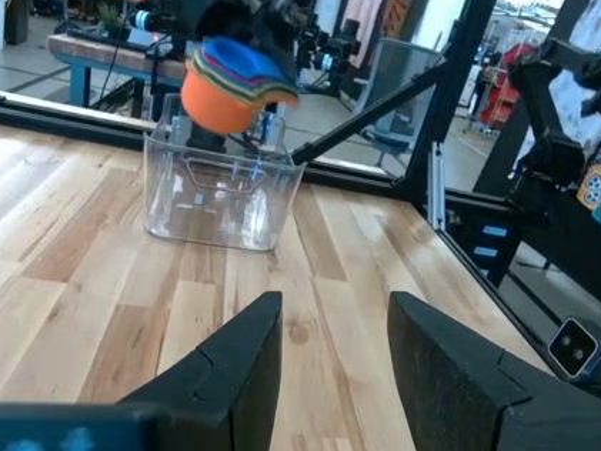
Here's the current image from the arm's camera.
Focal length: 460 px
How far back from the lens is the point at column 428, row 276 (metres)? 0.567 metres
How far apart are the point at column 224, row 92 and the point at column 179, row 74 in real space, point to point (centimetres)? 133.0 centimetres
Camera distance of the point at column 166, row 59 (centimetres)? 167.1 centimetres
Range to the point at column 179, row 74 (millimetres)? 1681 millimetres
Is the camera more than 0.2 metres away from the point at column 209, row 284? yep
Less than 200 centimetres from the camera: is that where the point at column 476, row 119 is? nope
